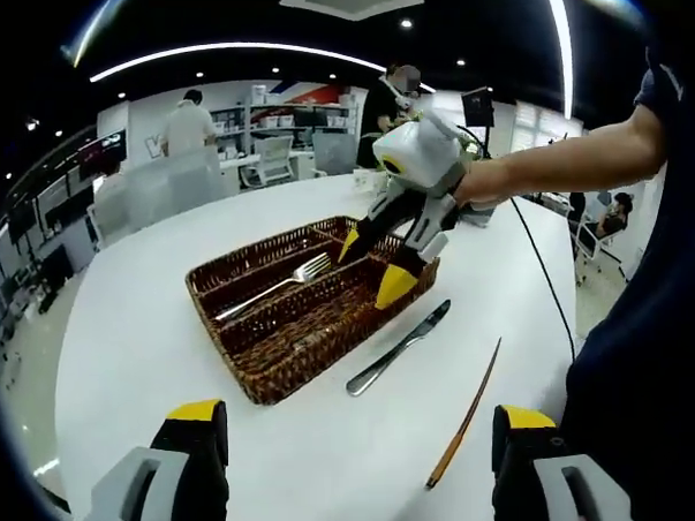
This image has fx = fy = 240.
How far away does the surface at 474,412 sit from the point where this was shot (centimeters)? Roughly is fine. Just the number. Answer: 19
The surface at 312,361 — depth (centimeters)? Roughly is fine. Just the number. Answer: 23
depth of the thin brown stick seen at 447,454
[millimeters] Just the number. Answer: 154
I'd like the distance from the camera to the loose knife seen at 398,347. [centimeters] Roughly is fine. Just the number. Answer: 27
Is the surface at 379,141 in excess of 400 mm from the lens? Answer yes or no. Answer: No.
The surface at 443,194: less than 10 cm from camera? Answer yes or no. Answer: No.
